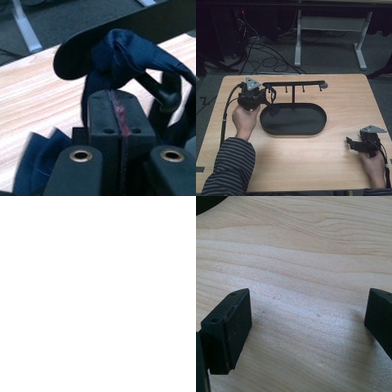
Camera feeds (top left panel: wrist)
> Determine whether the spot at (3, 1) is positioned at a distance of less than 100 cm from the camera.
No.
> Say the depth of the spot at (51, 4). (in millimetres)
1678 mm from the camera.
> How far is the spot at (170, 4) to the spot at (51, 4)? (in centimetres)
Looks like 167.7 cm.
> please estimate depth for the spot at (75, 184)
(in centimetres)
The spot at (75, 184) sits about 6.1 cm away.
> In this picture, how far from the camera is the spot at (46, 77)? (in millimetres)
It's roughly 376 mm from the lens.
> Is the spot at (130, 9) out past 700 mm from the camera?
Yes.
